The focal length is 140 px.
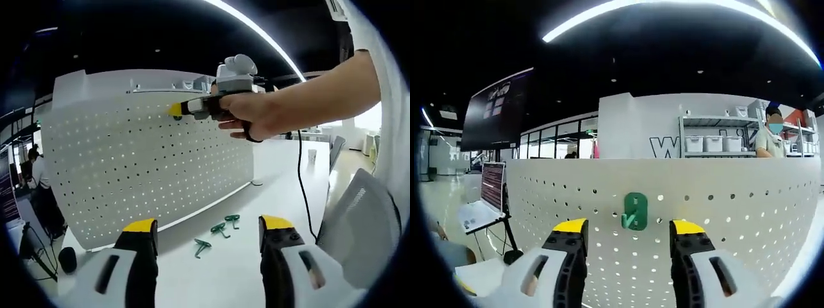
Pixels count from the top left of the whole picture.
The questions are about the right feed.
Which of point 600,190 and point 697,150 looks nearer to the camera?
point 600,190

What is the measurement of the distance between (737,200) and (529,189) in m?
0.323

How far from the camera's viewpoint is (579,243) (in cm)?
6.4

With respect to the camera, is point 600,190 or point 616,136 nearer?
point 600,190

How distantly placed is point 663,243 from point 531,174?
24.2 cm

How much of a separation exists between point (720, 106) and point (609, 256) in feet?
9.919

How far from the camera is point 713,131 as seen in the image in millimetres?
2185

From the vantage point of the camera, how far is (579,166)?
0.164 m

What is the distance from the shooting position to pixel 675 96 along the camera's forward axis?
8.159 ft

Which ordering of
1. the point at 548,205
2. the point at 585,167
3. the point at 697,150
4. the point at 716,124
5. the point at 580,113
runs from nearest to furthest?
1. the point at 585,167
2. the point at 548,205
3. the point at 697,150
4. the point at 716,124
5. the point at 580,113

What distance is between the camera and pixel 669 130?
249.3 centimetres

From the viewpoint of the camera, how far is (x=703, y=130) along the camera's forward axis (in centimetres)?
223.6

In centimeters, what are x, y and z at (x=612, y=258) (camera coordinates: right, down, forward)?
(-2.0, 13.6, 14.5)

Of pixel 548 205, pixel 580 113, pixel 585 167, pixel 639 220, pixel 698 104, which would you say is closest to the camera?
pixel 639 220

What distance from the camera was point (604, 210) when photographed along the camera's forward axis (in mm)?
150

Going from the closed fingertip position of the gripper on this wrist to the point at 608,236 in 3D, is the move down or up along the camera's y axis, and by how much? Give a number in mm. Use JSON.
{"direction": "down", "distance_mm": 43}

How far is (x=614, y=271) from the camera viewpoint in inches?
5.67

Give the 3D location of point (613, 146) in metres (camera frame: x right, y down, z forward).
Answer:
(-0.269, -0.223, 2.727)

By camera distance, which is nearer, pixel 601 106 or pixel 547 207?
pixel 547 207

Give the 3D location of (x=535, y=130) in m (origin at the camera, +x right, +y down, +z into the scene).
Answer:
(-3.613, -1.095, 4.396)

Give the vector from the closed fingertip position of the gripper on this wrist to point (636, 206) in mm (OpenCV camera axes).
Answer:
(-2, -4, 9)

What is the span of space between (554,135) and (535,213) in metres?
4.474

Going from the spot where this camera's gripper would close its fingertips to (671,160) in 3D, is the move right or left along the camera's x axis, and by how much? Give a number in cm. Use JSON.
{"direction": "right", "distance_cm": 3.2}

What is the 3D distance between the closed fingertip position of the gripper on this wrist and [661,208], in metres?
0.025

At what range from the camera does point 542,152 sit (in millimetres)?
4275

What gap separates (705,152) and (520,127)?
2127 mm

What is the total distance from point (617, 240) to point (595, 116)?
3700 millimetres
